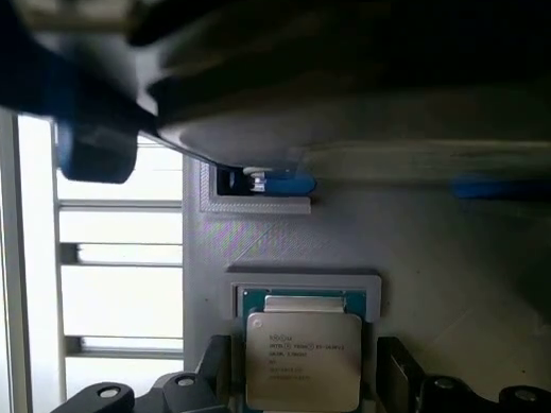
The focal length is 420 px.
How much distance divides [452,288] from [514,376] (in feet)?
0.145

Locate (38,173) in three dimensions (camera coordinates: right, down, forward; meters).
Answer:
(-0.097, -0.013, 0.169)

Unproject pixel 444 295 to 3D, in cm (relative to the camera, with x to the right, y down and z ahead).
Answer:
(6.5, 3.5, 16.0)

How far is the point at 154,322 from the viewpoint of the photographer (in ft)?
0.558

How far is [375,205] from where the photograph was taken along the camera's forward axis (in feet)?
0.523

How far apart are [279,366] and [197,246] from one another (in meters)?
0.054

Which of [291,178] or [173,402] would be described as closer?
[173,402]

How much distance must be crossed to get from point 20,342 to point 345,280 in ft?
0.457

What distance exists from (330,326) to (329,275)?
1.8 centimetres

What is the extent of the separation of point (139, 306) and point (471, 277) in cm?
13.3

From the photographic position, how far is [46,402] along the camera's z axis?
0.173 metres

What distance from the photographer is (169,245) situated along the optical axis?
0.551 feet

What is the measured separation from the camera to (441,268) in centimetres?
16.0

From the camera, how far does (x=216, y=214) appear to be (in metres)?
0.160

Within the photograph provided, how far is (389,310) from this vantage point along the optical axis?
0.161m

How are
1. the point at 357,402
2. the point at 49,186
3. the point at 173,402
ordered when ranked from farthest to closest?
the point at 49,186, the point at 357,402, the point at 173,402

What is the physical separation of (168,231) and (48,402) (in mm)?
92

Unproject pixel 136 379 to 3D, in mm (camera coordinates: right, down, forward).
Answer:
(-59, 73, 172)

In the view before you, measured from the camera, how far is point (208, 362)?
118mm

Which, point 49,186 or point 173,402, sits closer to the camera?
point 173,402

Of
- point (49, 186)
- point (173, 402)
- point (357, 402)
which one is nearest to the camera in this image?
point (173, 402)

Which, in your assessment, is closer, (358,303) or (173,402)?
(173,402)

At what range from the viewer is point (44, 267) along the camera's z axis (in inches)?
6.73
